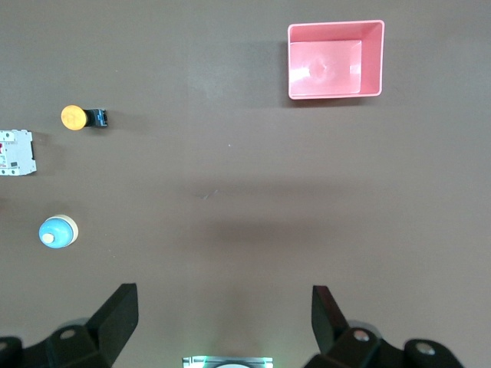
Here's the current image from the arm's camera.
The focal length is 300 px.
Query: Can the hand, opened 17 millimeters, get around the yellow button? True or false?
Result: false
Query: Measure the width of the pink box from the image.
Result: roughly 150 millimeters
